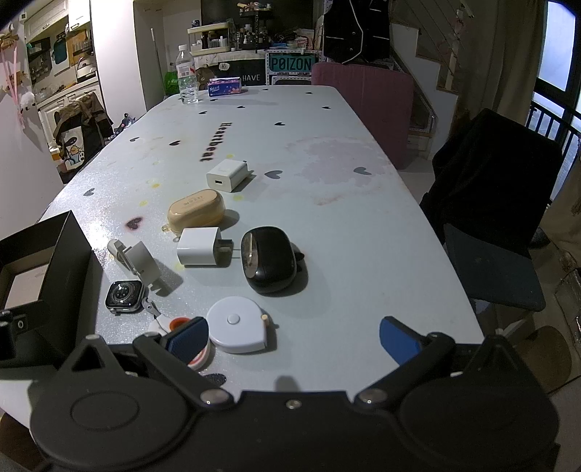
Input: Please give distance of pixel [350, 172] from pixel [347, 70].
Options: 442.5 centimetres | 306.9 centimetres | 147.7 centimetres | 212.9 centimetres
Output: 147.7 centimetres
Input: What depth does the camera see pixel [395, 99] at?
Options: 101.6 centimetres | 155.7 centimetres | 66.3 centimetres
Output: 155.7 centimetres
Input: Measure the straight-line distance from pixel [395, 99] to pixel [294, 321].
Options: 185.2 centimetres | 44.5 centimetres | 90.7 centimetres
Output: 185.2 centimetres
Input: Measured from the camera, is pixel [347, 70] farther than pixel [269, 196]?
Options: Yes | No
Output: Yes
Input: depth from camera for pixel [294, 321]
Options: 108.3 centimetres | 50.6 centimetres | 23.6 centimetres | 11.0 centimetres
Output: 23.6 centimetres
Input: Okay, pixel [218, 25] versus pixel [350, 172]: which one's closer to the camera?
Options: pixel [218, 25] | pixel [350, 172]
Output: pixel [350, 172]
